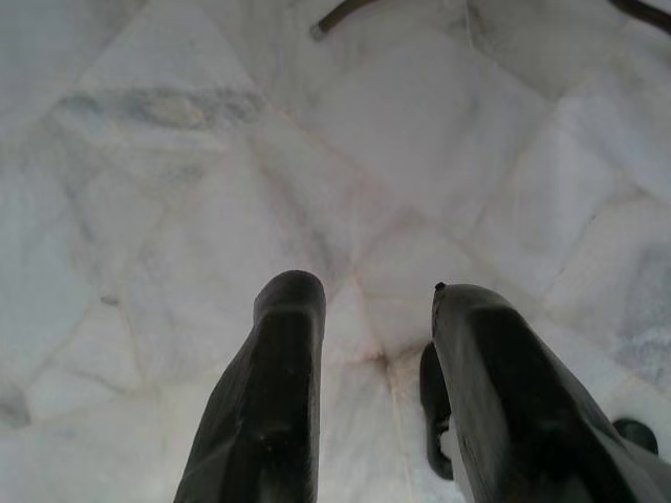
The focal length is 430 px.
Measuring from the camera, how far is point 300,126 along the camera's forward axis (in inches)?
27.63

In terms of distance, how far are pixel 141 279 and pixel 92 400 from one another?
0.200 meters

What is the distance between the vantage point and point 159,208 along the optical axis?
0.698 meters

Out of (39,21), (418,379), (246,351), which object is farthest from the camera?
(39,21)

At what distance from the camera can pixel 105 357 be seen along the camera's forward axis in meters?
0.666

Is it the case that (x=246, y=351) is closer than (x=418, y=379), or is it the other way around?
(x=246, y=351)

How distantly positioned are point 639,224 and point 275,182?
0.565 m

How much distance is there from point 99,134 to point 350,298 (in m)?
0.523

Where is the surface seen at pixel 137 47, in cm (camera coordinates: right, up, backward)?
(-36.9, 36.8, -78.0)

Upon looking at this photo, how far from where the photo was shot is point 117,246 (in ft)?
2.275

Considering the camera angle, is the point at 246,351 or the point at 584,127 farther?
the point at 584,127

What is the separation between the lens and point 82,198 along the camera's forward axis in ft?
2.343

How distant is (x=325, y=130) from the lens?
0.698 m

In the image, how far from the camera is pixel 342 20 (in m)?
0.731

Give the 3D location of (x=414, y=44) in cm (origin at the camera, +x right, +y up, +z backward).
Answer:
(12.9, 34.7, -72.5)

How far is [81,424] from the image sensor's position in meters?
0.653

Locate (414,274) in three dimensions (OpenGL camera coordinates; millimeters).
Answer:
(116, -39, -653)

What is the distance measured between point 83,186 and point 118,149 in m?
0.086

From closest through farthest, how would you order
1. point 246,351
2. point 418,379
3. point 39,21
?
point 246,351 < point 418,379 < point 39,21

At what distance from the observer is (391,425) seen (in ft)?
2.032

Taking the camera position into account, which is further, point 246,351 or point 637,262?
point 637,262

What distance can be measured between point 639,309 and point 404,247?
0.356 meters

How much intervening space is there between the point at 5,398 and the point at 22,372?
1.81 inches
